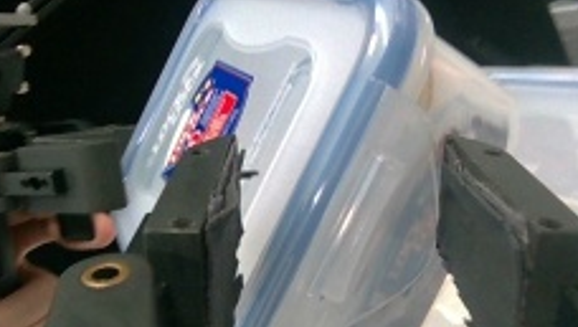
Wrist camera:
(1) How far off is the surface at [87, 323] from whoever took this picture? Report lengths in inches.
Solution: 2.4in
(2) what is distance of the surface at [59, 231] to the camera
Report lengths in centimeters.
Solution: 23.8cm
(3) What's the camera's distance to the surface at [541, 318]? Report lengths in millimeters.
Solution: 74mm
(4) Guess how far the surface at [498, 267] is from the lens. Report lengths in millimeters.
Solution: 79mm
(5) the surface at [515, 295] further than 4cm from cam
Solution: yes
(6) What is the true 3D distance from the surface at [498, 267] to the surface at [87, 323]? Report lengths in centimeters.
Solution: 5.5cm
